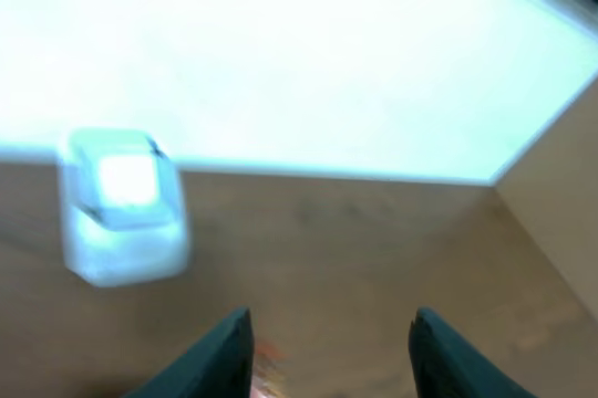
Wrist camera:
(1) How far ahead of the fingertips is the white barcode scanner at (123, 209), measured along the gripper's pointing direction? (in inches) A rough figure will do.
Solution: roughly 9 inches
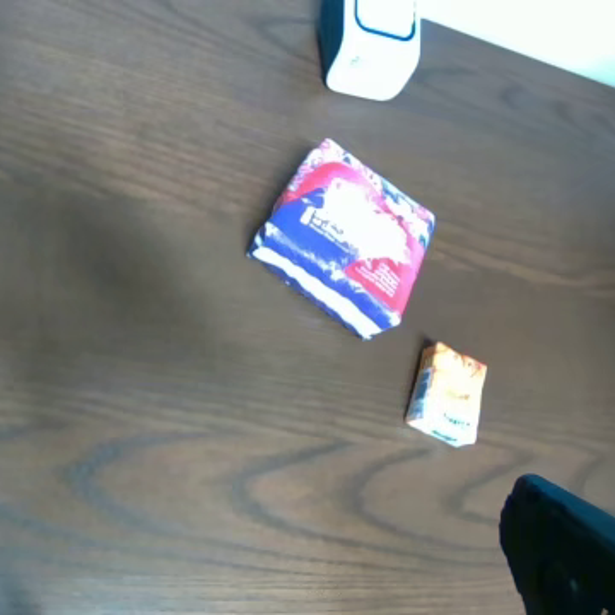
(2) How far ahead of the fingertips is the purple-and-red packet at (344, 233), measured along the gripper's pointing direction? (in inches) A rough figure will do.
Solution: roughly 15 inches
